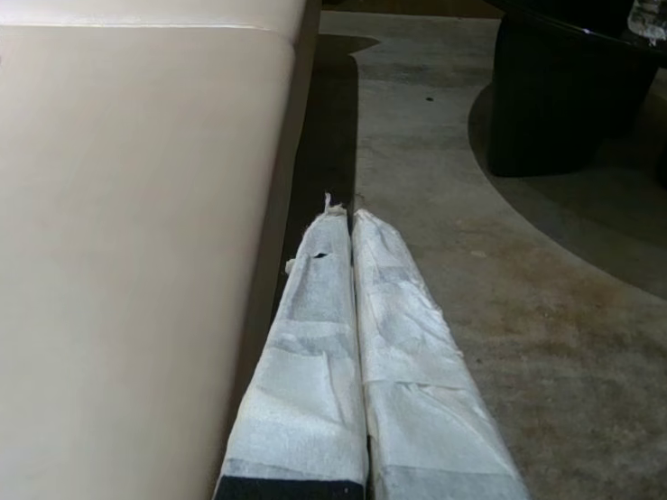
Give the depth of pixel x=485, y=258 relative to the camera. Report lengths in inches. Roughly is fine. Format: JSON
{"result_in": 45}
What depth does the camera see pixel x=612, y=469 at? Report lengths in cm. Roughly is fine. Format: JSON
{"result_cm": 83}
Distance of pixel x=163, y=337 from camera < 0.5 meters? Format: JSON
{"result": true}
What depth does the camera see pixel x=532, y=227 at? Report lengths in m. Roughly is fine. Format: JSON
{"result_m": 1.21}
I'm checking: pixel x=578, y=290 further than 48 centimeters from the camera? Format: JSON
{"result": true}
